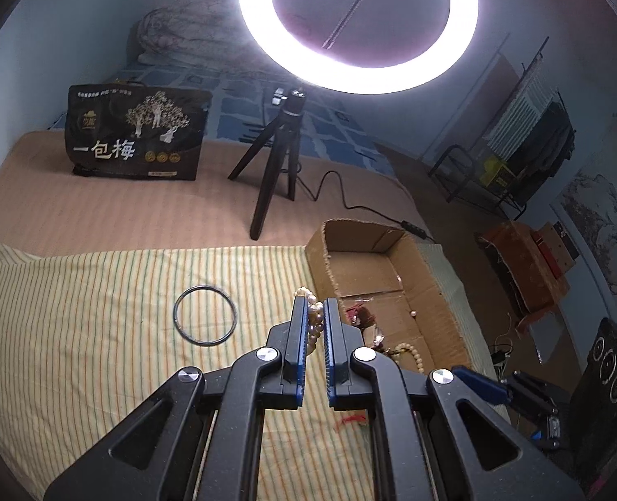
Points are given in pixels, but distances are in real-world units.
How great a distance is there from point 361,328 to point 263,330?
124 mm

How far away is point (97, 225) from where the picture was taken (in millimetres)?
246

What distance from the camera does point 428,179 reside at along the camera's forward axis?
1770 mm

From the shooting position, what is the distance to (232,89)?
0.69 m

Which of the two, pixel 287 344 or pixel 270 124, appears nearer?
pixel 287 344

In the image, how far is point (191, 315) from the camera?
0.24 m

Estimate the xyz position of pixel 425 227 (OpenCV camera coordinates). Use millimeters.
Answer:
(293, -55, 583)

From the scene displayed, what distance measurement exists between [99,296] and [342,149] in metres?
0.67

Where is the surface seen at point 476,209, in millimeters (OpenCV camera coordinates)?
(1558, -371, 1949)

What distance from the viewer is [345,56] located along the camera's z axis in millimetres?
211

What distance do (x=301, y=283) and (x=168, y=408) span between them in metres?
0.27

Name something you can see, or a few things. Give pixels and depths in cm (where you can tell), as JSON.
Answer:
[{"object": "open brown cardboard box", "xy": [378, 276], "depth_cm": 38.3}, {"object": "thin dark ring bangle", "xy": [205, 315]}, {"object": "yellow striped cloth", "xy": [107, 309], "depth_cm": 20.0}]

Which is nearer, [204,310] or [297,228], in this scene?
[204,310]

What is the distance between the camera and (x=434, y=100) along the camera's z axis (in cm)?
150.8

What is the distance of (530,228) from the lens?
1443 millimetres

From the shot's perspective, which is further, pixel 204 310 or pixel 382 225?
pixel 382 225

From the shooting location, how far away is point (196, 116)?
287 millimetres

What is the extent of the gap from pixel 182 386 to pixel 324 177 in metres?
0.49
